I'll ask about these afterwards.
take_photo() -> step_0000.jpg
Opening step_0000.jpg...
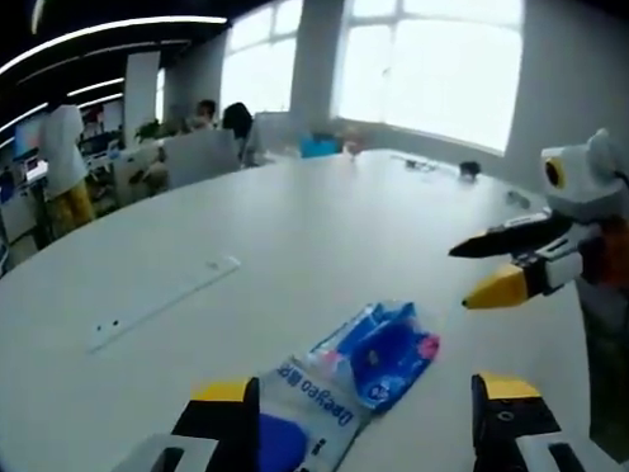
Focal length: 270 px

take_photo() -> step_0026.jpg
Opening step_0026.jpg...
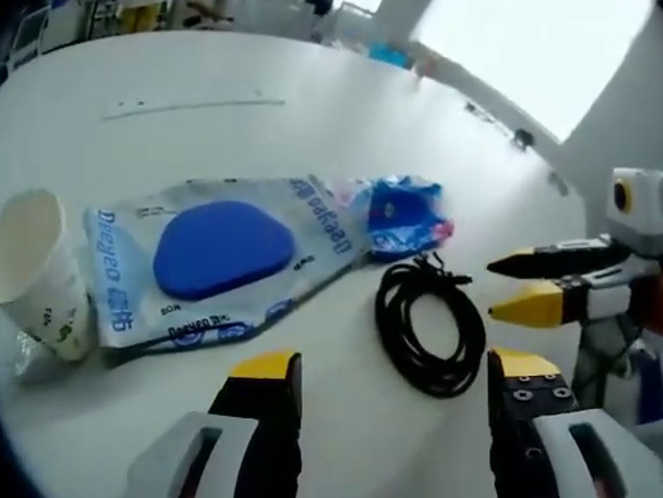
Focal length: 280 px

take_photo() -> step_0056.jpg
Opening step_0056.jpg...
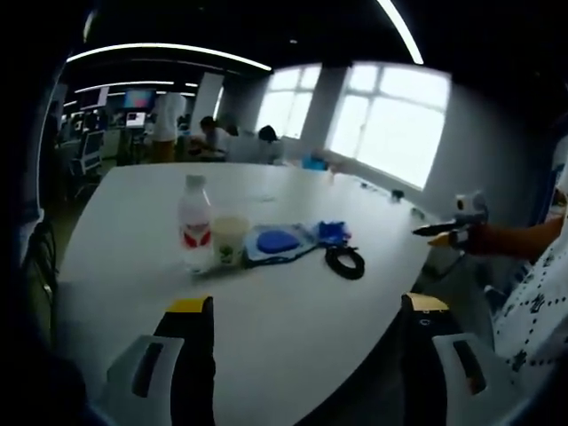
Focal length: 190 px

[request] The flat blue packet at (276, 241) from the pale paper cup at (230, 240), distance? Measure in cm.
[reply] It comes to 15.4 cm.
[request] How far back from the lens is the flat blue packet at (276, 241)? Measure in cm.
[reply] Depth: 44.5 cm.
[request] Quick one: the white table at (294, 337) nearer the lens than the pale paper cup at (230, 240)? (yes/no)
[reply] yes
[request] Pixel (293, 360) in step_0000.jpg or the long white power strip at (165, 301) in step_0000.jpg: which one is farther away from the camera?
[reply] That's the long white power strip at (165, 301) in step_0000.jpg.
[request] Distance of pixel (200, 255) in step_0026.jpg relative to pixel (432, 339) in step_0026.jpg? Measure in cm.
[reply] It comes to 19.1 cm.
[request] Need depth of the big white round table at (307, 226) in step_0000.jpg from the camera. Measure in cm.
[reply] About 59.0 cm.
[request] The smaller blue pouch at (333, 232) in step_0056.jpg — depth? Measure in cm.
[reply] Looks like 57.2 cm.
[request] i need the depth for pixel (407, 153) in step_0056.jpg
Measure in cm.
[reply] Pixel (407, 153) in step_0056.jpg sits about 209.8 cm away.
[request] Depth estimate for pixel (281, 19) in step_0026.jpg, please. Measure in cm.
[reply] That's 113.4 cm.
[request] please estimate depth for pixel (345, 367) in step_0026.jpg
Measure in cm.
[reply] 17.9 cm, roughly.
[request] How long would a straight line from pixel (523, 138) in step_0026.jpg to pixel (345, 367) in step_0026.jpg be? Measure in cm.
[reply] Roughly 149.3 cm.
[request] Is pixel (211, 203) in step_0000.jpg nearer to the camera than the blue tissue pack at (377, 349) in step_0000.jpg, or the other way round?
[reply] It's the blue tissue pack at (377, 349) in step_0000.jpg.
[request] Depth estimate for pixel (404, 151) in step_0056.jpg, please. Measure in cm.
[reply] Around 212.7 cm.
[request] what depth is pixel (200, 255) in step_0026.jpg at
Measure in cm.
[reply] Maybe 18.4 cm.
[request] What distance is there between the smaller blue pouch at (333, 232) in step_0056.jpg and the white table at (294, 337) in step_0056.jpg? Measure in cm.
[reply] Estimated: 37.3 cm.
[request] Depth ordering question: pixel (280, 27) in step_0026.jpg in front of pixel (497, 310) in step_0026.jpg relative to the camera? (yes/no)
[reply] no
